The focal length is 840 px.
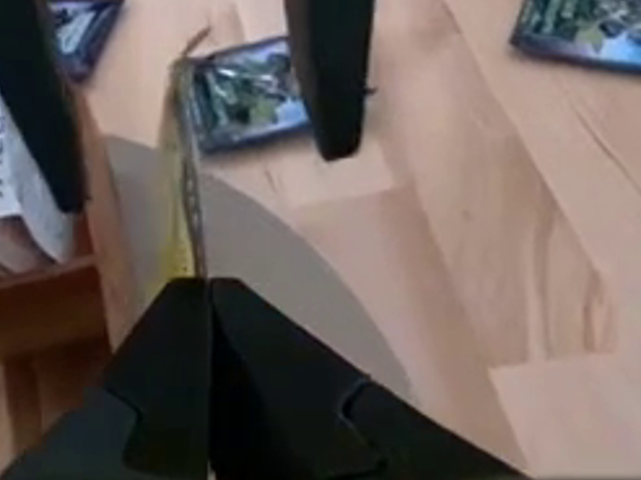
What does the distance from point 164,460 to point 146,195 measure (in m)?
0.28

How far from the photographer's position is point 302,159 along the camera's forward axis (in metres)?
0.34

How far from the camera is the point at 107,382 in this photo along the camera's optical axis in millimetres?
74

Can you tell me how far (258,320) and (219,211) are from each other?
0.24 meters

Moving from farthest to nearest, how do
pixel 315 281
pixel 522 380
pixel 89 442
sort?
pixel 315 281
pixel 522 380
pixel 89 442

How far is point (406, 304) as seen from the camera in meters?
0.30

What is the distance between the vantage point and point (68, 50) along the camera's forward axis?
14.96 inches

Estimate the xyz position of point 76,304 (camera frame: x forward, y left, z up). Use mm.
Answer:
(264, 78, -21)

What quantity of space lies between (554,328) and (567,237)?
3.8 cm

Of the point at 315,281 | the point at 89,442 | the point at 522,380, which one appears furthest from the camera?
the point at 315,281

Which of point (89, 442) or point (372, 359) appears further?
point (372, 359)

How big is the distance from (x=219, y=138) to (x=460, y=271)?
11.0 centimetres

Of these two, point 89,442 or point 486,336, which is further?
point 486,336

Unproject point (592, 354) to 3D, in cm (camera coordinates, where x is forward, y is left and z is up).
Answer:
(29.1, -8.2, -3.5)

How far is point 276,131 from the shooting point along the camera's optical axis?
34.8cm

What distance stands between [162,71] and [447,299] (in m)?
0.17

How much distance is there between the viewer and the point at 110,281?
0.25 metres

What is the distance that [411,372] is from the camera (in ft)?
0.94

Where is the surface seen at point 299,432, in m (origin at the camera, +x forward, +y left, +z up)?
(0.069, 0.002, -0.015)

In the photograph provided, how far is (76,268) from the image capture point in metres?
0.25

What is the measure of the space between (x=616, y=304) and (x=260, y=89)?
15.8 cm

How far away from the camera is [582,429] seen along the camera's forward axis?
0.904ft

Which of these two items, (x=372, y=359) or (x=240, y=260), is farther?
(x=240, y=260)
